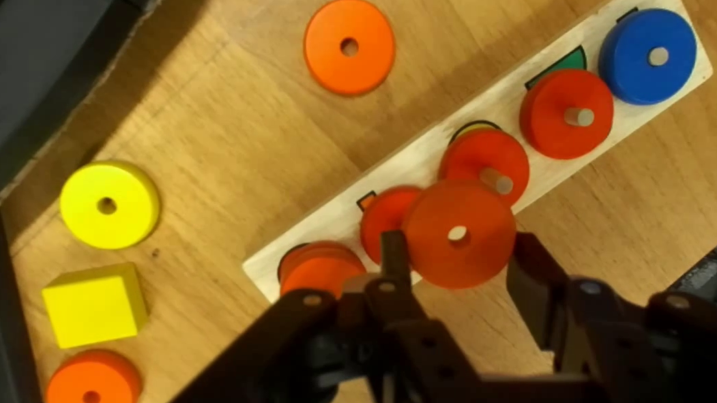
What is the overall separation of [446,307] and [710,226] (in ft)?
0.447

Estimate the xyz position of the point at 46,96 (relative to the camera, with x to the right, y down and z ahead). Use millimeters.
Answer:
(-96, -33, 157)

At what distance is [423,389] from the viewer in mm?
83

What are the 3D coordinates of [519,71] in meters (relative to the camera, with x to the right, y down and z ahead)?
(0.066, -0.053, 0.204)

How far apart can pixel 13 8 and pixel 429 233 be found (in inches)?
5.62

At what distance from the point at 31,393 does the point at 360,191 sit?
17.2cm

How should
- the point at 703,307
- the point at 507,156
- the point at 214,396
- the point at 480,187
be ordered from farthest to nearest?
the point at 507,156 → the point at 480,187 → the point at 703,307 → the point at 214,396

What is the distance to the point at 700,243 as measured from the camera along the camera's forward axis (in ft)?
0.800

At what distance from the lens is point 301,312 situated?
0.114 m

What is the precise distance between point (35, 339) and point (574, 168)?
0.251 m

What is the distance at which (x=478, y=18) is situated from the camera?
210 millimetres

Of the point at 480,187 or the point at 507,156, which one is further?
the point at 507,156

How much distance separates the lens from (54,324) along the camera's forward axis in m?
0.210

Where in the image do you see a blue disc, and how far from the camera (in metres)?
[636,63], 0.196 metres

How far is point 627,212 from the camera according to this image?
0.776ft

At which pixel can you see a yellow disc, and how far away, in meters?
(112,223), 0.208 meters

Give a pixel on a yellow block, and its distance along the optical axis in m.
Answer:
[93, 308], 0.210 m

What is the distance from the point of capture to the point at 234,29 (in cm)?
20.4

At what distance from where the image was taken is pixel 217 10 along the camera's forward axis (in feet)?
0.662

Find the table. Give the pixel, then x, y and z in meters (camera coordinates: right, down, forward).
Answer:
(237, 100), at (-0.050, -0.042, 0.210)

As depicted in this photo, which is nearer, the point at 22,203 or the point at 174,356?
the point at 22,203
